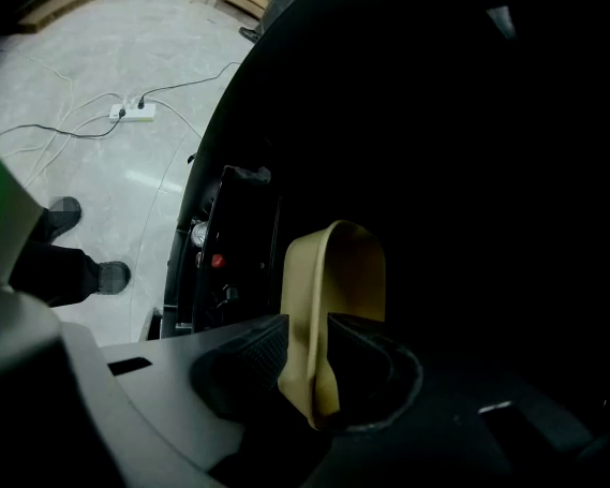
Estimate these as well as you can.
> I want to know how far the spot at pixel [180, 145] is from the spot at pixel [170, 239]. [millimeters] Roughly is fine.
455 millimetres
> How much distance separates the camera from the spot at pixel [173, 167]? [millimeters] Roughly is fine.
575 millimetres
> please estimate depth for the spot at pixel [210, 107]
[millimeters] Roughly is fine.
677 millimetres
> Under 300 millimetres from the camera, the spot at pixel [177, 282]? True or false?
False
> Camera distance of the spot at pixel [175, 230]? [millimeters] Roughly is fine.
586 millimetres
